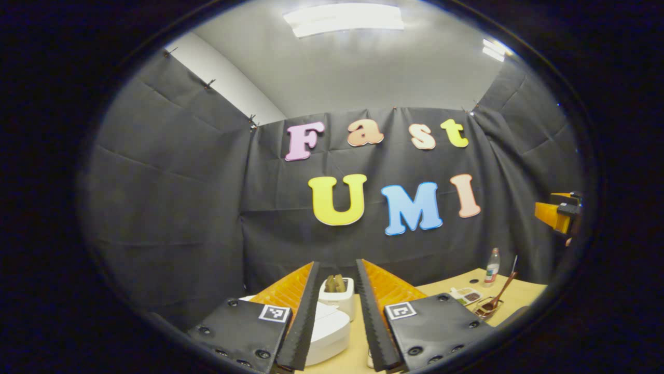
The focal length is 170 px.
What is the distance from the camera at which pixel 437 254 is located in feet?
2.508

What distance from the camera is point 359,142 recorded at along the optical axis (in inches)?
41.83

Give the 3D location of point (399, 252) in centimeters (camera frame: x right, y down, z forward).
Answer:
(37.8, 40.6, 82.1)

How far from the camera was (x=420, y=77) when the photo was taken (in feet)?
5.718

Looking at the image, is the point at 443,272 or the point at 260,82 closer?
the point at 443,272

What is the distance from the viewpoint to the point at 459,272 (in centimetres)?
67.4

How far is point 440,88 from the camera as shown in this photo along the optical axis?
1.858 m

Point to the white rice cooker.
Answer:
(327, 332)

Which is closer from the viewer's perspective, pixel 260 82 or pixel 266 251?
pixel 266 251

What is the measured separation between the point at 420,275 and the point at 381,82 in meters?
2.834

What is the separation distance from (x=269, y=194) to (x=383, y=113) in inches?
42.19

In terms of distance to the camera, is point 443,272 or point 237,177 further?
point 237,177

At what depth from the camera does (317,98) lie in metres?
2.562

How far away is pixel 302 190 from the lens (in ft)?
3.311

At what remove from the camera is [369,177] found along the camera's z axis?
0.981 meters

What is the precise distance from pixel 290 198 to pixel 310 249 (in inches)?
14.49

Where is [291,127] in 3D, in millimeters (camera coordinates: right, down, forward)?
(-326, -550, 1192)

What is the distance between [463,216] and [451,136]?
667 millimetres
